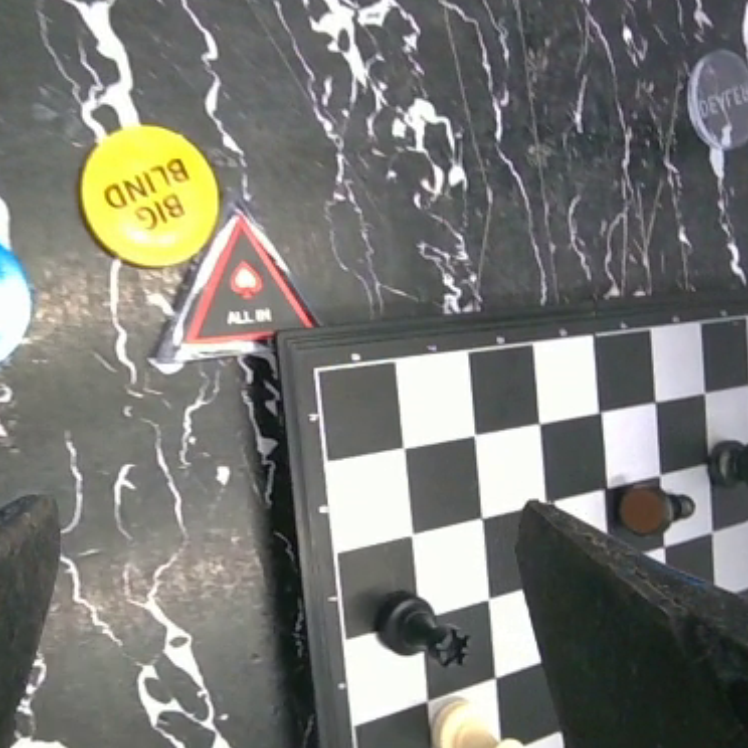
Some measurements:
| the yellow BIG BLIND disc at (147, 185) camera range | 28.3 centimeters |
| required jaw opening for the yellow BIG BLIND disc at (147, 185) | 5.0 centimeters |
